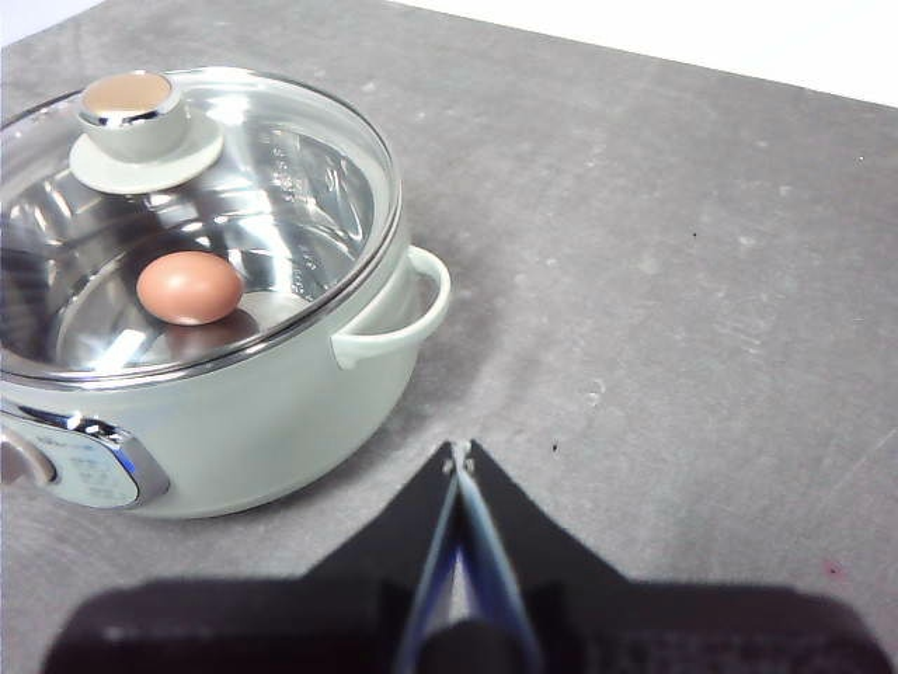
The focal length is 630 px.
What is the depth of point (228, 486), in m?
0.313
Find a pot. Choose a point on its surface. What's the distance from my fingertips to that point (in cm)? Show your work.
Where the fingertips would meet: pixel (459, 457), depth ≈ 13.4 cm
Pot: pixel (253, 406), depth ≈ 28.3 cm
Ahead = object depth − fingertip depth = 28.3 − 13.4 = 14.9 cm
Right of the fingertips ≈ -9.2 cm
Down from the fingertips ≈ 0.6 cm
Distance = √(ahead² + right² + down²) = √(14.9² + (-9.2)² + 0.6²) = 17.5 cm
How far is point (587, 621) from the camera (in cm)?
5.3
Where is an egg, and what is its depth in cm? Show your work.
Location: (191, 287)
Opposite edges: (190, 252), (190, 326)
Apparent size = 326 − 252 = 74 px
Actual size ≈ 4.3 cm
Depth = focal length × actual size ÷ apparent size = 630 × 4.3 ÷ 74 = 36.6 cm
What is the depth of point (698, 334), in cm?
44.4
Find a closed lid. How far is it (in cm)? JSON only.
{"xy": [253, 169], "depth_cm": 41.1}
